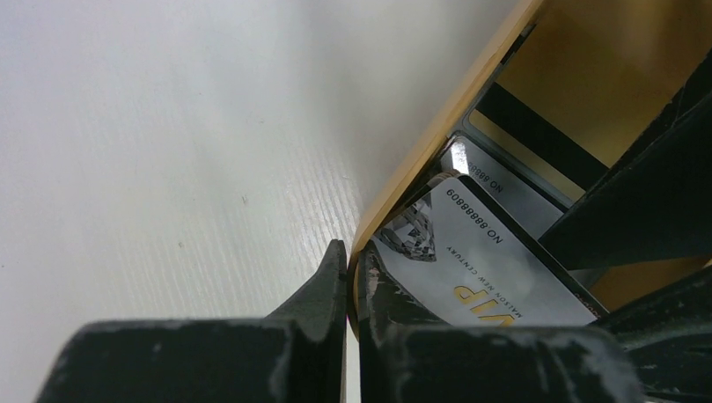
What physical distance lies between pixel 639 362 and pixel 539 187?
0.078 m

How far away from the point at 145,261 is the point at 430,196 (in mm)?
153

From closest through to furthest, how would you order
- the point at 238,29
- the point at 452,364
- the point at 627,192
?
1. the point at 452,364
2. the point at 627,192
3. the point at 238,29

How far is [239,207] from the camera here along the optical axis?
18.9 centimetres

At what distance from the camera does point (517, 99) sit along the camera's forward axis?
154mm

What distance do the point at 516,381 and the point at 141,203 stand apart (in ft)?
0.682

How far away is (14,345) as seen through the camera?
219 mm

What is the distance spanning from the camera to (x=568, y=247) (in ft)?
0.414

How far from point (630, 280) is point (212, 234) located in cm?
18.6

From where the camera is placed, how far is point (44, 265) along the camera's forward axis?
0.688 feet

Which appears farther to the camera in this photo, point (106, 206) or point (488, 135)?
point (106, 206)

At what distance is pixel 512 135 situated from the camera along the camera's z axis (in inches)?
6.08

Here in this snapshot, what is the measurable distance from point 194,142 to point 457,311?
0.479 ft

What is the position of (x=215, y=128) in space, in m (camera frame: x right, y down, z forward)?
(-0.069, -0.036, 0.186)

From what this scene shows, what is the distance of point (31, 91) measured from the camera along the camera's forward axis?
19.8cm

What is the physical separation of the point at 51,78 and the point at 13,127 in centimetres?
3.5

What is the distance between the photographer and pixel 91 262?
20.5 centimetres

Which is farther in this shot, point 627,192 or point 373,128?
point 373,128

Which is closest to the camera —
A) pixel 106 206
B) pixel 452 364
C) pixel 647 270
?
pixel 452 364

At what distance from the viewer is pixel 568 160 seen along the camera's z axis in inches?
6.02

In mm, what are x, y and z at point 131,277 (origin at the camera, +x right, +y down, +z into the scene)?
(-120, 41, 203)

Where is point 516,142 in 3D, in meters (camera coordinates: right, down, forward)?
(0.065, -0.024, 0.154)
